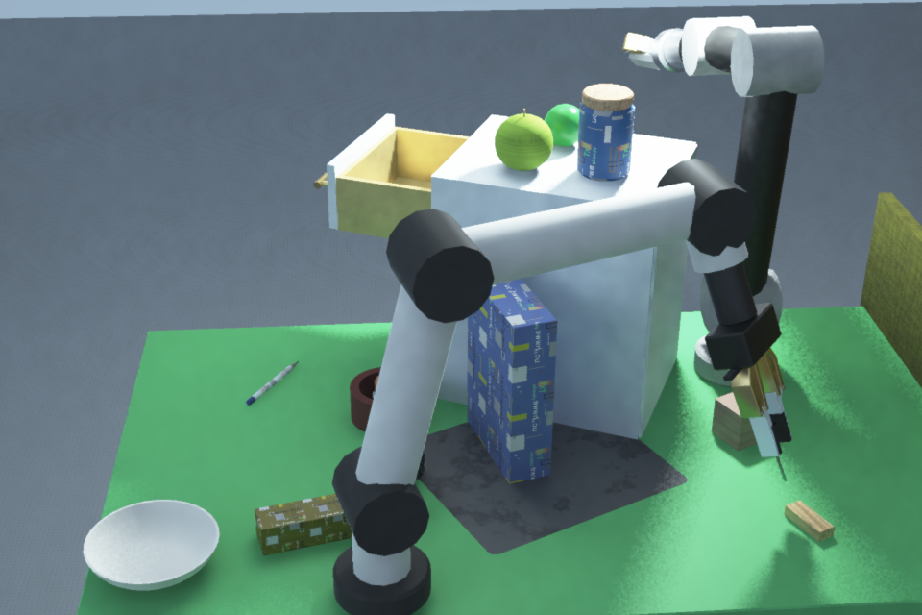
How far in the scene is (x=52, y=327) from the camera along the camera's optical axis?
11.248 feet

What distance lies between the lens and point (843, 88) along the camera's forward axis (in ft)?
16.576

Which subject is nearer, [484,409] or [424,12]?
[484,409]

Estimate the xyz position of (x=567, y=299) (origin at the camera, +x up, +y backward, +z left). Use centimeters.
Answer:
(1.1, -173.3, -13.7)

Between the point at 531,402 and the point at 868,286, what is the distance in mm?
724

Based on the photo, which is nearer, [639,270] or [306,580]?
[306,580]

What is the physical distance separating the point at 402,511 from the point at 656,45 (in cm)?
105.4

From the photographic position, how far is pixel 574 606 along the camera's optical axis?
1.503m

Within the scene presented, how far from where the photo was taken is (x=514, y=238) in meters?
1.367

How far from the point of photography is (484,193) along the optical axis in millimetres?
1705

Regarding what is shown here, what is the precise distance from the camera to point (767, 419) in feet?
5.231

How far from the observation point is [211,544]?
5.122 feet

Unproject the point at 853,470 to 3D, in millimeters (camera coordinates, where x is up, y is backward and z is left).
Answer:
(-211, -1735, -509)

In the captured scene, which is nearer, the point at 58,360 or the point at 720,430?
the point at 720,430

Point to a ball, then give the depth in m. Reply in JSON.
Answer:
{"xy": [564, 124], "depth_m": 1.776}

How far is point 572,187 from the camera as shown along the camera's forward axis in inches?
66.59

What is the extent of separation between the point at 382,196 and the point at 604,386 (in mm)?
388

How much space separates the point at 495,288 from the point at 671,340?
349 millimetres

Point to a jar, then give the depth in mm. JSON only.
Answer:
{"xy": [605, 132], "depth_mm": 1672}
